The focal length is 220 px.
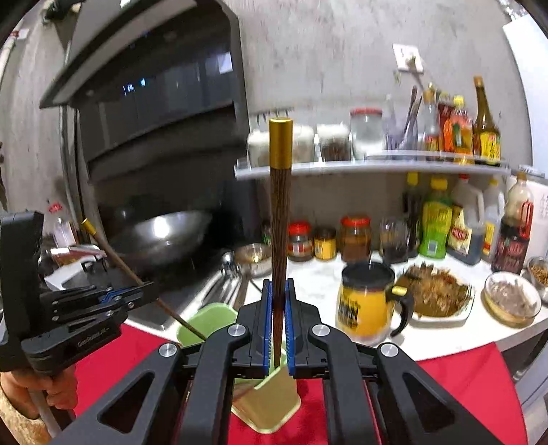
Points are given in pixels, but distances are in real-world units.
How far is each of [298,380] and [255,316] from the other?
0.916 ft

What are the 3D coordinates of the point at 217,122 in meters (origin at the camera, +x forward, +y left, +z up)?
(0.618, 0.173, 0.309)

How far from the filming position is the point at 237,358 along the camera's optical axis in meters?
0.07

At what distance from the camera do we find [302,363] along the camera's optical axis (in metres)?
0.06

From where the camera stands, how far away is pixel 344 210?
0.65 meters

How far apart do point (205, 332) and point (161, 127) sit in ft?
2.28

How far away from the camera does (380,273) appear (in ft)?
1.03

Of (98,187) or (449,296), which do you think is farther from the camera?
(98,187)

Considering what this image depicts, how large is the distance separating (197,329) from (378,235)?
1.923 feet

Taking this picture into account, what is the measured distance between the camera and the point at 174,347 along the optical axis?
6.3 centimetres

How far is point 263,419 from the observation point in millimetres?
182

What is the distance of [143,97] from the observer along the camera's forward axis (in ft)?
2.01

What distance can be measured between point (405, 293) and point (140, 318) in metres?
0.56

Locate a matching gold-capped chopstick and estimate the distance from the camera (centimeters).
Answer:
(280,216), 7.9 centimeters

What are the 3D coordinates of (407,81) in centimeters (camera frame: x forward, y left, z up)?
(46.6, -38.9, 42.2)

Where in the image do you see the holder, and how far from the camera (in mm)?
(206, 321), 268 mm

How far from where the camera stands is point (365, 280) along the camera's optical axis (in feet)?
1.01

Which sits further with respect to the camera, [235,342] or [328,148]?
[328,148]

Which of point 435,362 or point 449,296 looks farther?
point 449,296
